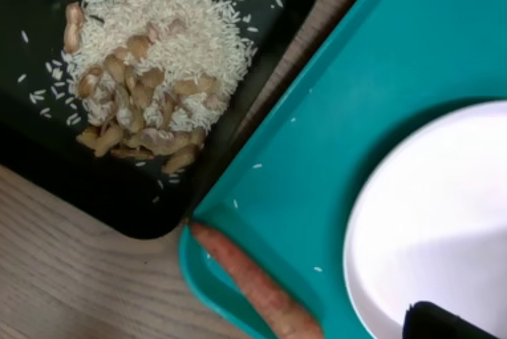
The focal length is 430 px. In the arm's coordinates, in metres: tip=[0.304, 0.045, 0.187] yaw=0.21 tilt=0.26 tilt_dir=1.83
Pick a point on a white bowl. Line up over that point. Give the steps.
White bowl: pixel (485, 225)
Where the gripper would land: (201, 164)
Gap right in the picture: about 0.189 m
Gap up in the picture: about -0.041 m
Picture right, in the arm's axes = (cos(yaw), sin(yaw)) = (cos(0.21), sin(0.21)) = (0.978, 0.208)
Picture up, in the arm's axes = (-sin(yaw), cos(yaw)) = (-0.208, 0.978)
Move = gap right * picture right + gap up * picture up = 0.189 * (0.978, 0.208) + (-0.041) * (-0.208, 0.978) = (0.193, -0.001) m
New position = tip + move = (0.304, 0.045) + (0.193, -0.001) = (0.497, 0.044) m
Distance to move = sqrt(0.193^2 + (-0.001)^2) = 0.193 m
Lined up before the move (within 0.02 m)? 0.193 >= 0.02, so no
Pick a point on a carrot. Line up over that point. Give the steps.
Carrot: pixel (296, 329)
Where the gripper would land: (201, 164)
Gap right in the picture: about 0.062 m
Gap up in the picture: about -0.106 m
Picture right, in the arm's axes = (cos(yaw), sin(yaw)) = (cos(0.21), sin(0.21)) = (0.978, 0.208)
Picture up, in the arm's axes = (-sin(yaw), cos(yaw)) = (-0.208, 0.978)
Move = gap right * picture right + gap up * picture up = 0.062 * (0.978, 0.208) + (-0.106) * (-0.208, 0.978) = (0.083, -0.091) m
New position = tip + move = (0.304, 0.045) + (0.083, -0.091) = (0.387, -0.046) m
Distance to move = sqrt(0.083^2 + (-0.091)^2) = 0.123 m
Lined up before the move (within 0.02 m)? 0.123 >= 0.02, so no
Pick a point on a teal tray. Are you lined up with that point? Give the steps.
Teal tray: pixel (461, 33)
Where the gripper would land: (201, 164)
Gap right in the picture: about 0.157 m
Gap up in the picture: about 0.080 m
Picture right, in the arm's axes = (cos(yaw), sin(yaw)) = (cos(0.21), sin(0.21)) = (0.978, 0.208)
Picture up, in the arm's axes = (-sin(yaw), cos(yaw)) = (-0.208, 0.978)
Move = gap right * picture right + gap up * picture up = 0.157 * (0.978, 0.208) + 0.080 * (-0.208, 0.978) = (0.137, 0.111) m
New position = tip + move = (0.304, 0.045) + (0.137, 0.111) = (0.441, 0.156) m
Distance to move = sqrt(0.137^2 + 0.111^2) = 0.176 m
Lined up (within 0.02 m)? 0.176 >= 0.02, so no
